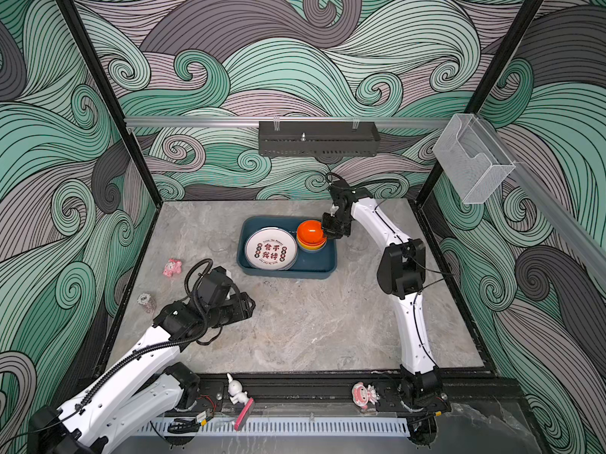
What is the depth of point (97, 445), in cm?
44.2
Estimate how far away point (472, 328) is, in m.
0.92
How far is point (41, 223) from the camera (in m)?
0.66
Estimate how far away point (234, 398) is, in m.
0.71
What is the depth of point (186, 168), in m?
1.15
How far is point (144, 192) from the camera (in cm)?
118.8
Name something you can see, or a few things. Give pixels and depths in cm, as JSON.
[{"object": "blue bowl", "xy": [303, 249], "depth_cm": 102.7}, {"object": "white plate red circle characters", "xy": [272, 248], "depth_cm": 104.4}, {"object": "clear drinking glass", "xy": [220, 247], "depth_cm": 104.6}, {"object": "yellow bowl", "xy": [307, 248], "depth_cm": 102.4}, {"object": "white slotted cable duct", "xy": [224, 426], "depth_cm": 70.9}, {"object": "black base rail", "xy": [267, 395], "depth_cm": 76.0}]
